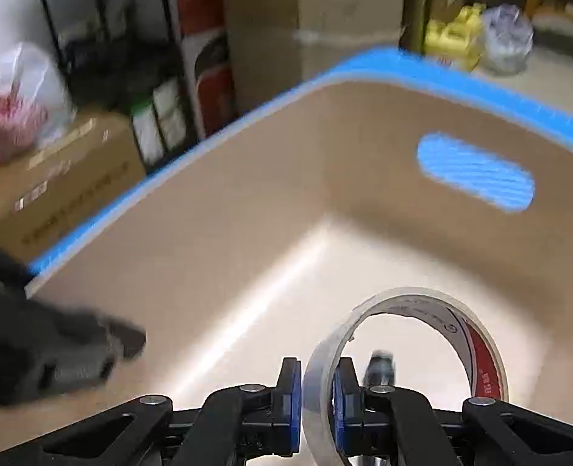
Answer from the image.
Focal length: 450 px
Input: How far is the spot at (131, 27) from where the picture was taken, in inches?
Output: Its depth is about 42.0 in.
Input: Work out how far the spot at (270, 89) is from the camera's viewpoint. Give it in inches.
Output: It's roughly 41.5 in from the lens.
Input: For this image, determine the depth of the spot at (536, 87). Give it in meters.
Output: Maybe 1.447 m.
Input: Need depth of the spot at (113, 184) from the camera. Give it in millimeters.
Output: Roughly 978 mm.
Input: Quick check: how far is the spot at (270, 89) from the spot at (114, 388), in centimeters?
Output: Roughly 93.4 cm.
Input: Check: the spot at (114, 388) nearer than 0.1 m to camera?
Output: No.
